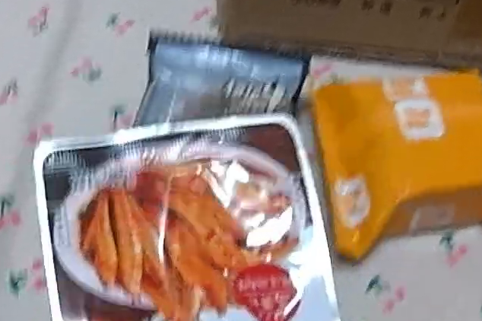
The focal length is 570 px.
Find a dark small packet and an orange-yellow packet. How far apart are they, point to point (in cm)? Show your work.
Dark small packet: at (199, 77), depth ~ 18.9 cm
Orange-yellow packet: at (414, 153), depth ~ 16.3 cm
Gap across the image ~ 7.1 cm
Depth gap = 18.9 - 16.3 = 2.6 cm
Total distance = sqrt(gap across the image**2 + depth gap**2) = sqrt(7.1**2 + 2.6**2) = 7.6 cm
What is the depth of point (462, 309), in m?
0.160
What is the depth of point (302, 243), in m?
0.148
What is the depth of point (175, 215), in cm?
15.1
